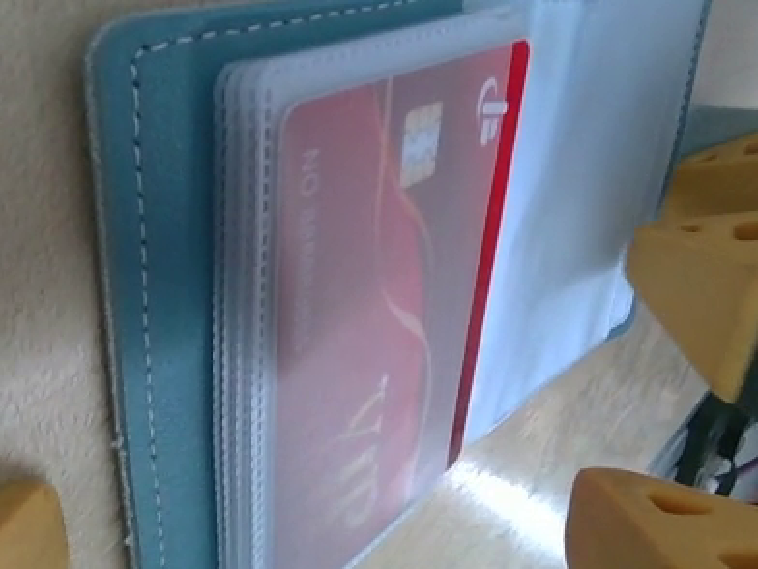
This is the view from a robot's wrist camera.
Distance, please: fingertips to the red credit card located at x=389, y=159. [inches] A rough figure will do. -> 2 in
